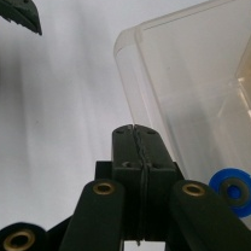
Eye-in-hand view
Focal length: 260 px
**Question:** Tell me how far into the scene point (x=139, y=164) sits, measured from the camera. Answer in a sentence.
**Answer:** Seen from the camera, point (x=139, y=164) lies at a depth of 8.1 centimeters.

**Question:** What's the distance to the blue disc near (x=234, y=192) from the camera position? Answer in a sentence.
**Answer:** From the look of it, the blue disc near (x=234, y=192) is 17.6 centimeters from the camera.

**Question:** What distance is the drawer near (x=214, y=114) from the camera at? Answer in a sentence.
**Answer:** Seen from the camera, the drawer near (x=214, y=114) lies at a depth of 21.7 centimeters.

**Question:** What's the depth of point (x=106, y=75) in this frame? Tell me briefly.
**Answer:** The range from the camera to point (x=106, y=75) is 24.2 centimeters.

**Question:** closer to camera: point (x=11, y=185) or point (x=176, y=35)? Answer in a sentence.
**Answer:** Point (x=11, y=185) and point (x=176, y=35) differ in depth, and the closer of them is point (x=176, y=35).

